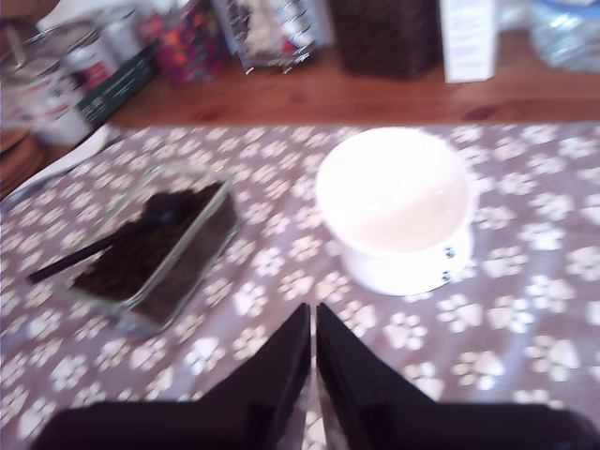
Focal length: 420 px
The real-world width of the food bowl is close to 0.12 m.
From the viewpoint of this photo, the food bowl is 0.39 m away.
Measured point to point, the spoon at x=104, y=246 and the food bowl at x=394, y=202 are 0.29 m apart.
